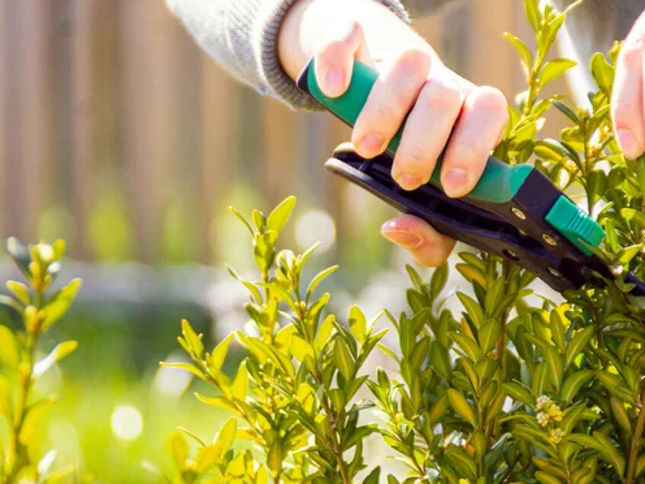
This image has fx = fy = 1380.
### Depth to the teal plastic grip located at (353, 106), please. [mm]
612 mm

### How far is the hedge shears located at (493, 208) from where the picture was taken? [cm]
59.7 cm

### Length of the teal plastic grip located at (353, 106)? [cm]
10.3 cm

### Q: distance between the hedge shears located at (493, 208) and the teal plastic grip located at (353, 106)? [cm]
7.8 cm

